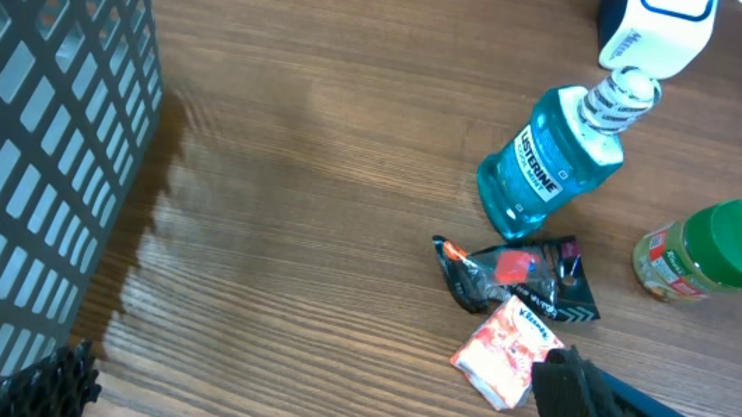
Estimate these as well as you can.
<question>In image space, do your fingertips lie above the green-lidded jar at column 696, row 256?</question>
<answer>no</answer>
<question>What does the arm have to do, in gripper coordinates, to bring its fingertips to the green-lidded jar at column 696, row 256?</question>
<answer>12 inches right; 4 inches down; 9 inches forward</answer>
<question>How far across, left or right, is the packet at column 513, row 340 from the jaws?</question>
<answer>6 inches right</answer>
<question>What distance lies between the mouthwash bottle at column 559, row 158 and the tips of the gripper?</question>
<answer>11 inches</answer>
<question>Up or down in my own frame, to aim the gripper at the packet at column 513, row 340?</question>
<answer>down</answer>
